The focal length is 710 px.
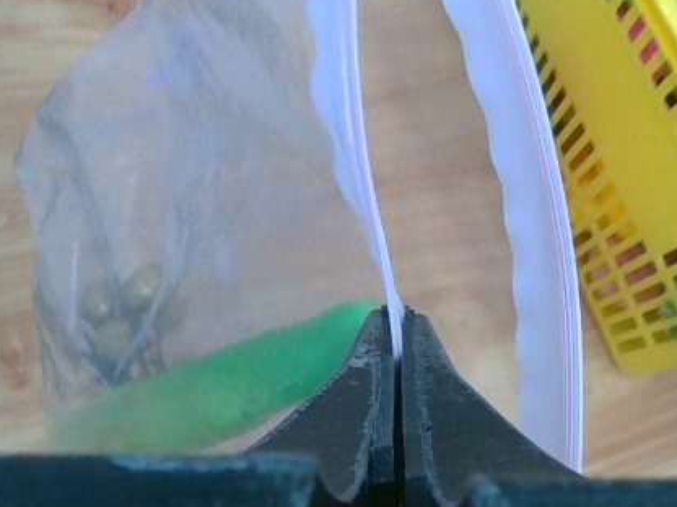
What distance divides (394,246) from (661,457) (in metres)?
0.256

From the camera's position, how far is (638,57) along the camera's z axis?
393mm

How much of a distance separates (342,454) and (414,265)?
1.478 ft

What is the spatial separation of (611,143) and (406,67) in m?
0.209

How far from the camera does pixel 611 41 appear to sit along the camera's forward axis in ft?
1.350

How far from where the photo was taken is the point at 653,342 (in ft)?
1.522

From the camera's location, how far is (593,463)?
49.4cm

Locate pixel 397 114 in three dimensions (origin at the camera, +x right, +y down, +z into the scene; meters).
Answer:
(0.050, -0.114, 0.572)

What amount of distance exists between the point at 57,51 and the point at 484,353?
15.15 inches

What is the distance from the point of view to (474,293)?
1.729 feet

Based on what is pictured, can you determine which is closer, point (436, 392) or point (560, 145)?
point (436, 392)

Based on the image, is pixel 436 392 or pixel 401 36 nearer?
pixel 436 392

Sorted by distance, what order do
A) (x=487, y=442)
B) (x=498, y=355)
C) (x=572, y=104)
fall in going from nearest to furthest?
(x=487, y=442)
(x=572, y=104)
(x=498, y=355)

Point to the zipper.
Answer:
(347, 93)

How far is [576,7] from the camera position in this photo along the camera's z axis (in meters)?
0.433

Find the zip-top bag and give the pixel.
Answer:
(178, 174)

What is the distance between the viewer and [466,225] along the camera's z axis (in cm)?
54.7

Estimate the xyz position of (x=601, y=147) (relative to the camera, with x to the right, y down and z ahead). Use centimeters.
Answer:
(17.6, -7.1, 45.5)

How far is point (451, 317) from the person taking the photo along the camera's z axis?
1.695 feet
